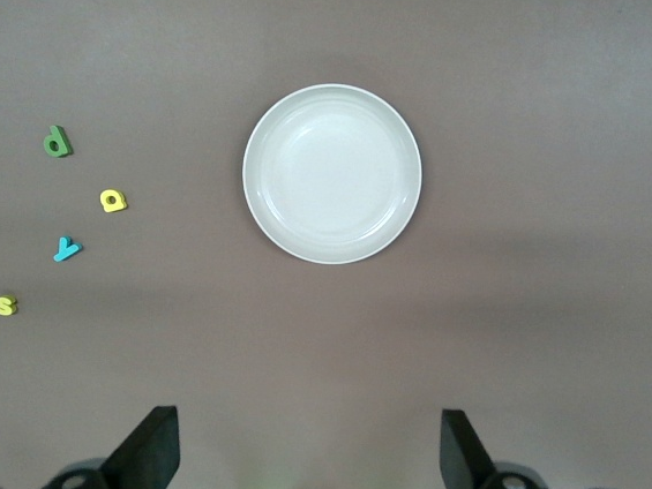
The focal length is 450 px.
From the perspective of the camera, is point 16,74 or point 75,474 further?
point 16,74

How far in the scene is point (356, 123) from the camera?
499 mm

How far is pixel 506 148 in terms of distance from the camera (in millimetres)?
507

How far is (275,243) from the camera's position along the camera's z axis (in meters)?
0.55

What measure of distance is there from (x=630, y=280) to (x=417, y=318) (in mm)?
273

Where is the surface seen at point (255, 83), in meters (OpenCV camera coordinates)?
(-0.077, -0.177, 0.499)

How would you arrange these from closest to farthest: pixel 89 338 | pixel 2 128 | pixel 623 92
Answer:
pixel 623 92 < pixel 2 128 < pixel 89 338

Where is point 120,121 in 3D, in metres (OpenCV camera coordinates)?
(-0.231, -0.139, 0.514)

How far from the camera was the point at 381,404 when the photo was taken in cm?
60.0

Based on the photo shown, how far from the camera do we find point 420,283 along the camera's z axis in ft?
1.81

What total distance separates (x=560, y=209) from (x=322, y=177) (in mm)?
286

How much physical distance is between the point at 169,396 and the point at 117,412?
0.261 ft

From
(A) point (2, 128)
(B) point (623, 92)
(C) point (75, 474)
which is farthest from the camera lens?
(A) point (2, 128)

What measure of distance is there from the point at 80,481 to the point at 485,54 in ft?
1.69

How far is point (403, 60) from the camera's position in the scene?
0.49m

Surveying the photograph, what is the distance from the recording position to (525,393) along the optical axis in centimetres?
58.8

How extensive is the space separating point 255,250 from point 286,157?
0.12 metres

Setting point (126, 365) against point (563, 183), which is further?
point (126, 365)

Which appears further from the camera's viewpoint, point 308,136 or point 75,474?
point 308,136

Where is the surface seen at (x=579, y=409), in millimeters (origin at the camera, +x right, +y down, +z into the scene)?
(350, 229, 592)

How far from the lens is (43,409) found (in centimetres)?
61.8

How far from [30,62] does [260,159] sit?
0.882ft

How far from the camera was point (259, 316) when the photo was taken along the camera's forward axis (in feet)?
1.88
